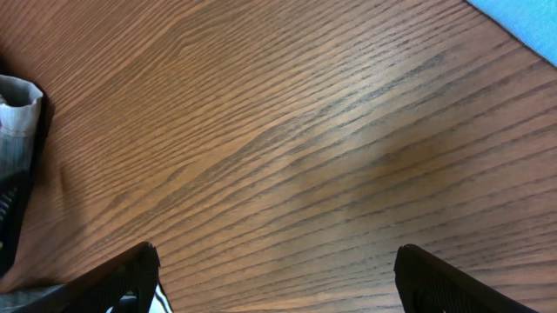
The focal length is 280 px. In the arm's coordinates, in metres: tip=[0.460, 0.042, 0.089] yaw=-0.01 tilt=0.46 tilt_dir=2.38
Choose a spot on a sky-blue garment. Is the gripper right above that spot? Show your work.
Sky-blue garment: pixel (526, 16)
Going straight down, the gripper lands at: (326, 192)
Offset right in the image ≈ 0.096 m
Offset up in the image ≈ 0.098 m
Image right, in the arm's axes = (cos(yaw), sin(yaw)) = (cos(-0.01), sin(-0.01)) = (1.000, -0.010)
Image up, in the arm's axes = (-sin(yaw), cos(yaw)) = (0.010, 1.000)
Move = offset right × image right + offset up × image up = 0.096 × (1.000, -0.010) + 0.098 × (0.010, 1.000) = (0.097, 0.097) m
Goal = tip + move = (0.460, 0.042) + (0.097, 0.097) = (0.557, 0.139) m
Distance to move = √(0.097² + 0.097²) = 0.137 m
Lined up (within 0.02 m)? 0.137 ≥ 0.02, so no
